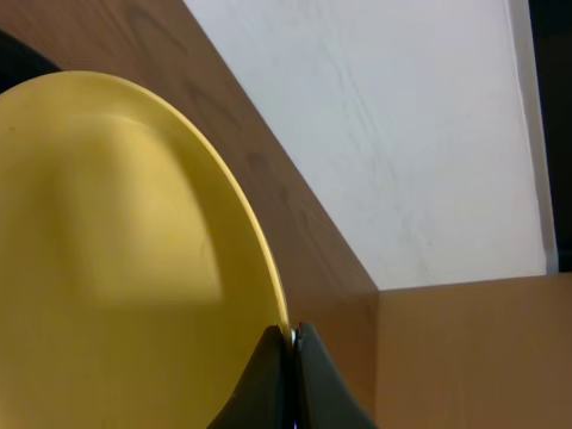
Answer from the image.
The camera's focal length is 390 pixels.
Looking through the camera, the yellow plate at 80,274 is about 14 centimeters away.
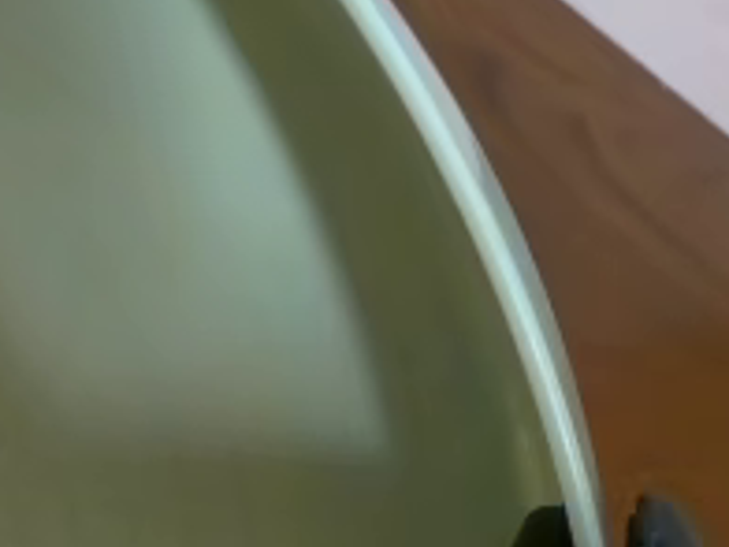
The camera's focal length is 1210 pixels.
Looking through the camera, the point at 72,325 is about 13 centimeters away.
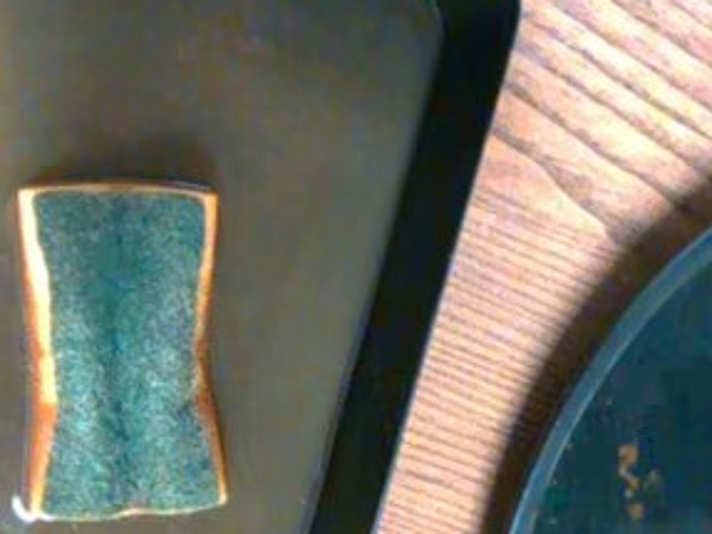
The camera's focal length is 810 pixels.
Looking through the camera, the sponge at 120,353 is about 22 centimeters away.
